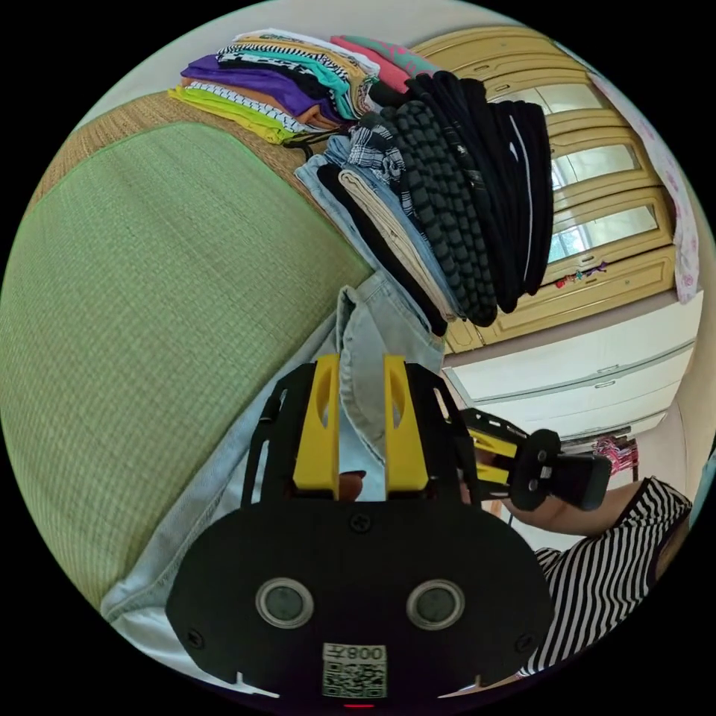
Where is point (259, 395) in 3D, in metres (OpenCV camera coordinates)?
(-0.089, 0.027, 0.166)

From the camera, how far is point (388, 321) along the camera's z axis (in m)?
0.323

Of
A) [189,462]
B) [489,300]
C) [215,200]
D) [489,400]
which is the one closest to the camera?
[189,462]

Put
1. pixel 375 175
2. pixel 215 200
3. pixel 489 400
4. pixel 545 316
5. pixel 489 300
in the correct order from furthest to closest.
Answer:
pixel 489 400, pixel 545 316, pixel 489 300, pixel 375 175, pixel 215 200

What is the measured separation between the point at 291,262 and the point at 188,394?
18.7 cm

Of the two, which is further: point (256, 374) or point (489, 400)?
point (489, 400)

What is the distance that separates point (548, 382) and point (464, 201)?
1852mm

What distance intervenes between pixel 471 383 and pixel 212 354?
1995 mm

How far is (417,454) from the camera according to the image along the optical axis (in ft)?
0.229

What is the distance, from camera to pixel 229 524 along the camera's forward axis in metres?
0.043

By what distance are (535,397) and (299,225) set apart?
7.081 ft

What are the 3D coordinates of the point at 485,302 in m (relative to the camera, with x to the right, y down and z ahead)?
(0.212, -0.107, 0.320)

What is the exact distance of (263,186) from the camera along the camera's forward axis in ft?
0.726

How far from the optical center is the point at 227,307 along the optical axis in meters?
0.169

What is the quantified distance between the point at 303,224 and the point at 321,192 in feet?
0.290

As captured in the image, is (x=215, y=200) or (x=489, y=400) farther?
(x=489, y=400)

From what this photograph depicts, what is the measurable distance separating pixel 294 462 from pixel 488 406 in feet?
7.600

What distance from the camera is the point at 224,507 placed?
11.6 cm

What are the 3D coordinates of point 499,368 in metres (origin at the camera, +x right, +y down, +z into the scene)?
(1.112, 0.039, 1.506)

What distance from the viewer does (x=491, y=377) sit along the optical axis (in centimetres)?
161.2

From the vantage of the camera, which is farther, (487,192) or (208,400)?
(487,192)

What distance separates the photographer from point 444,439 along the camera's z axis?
2.93 inches

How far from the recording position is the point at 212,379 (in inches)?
5.79
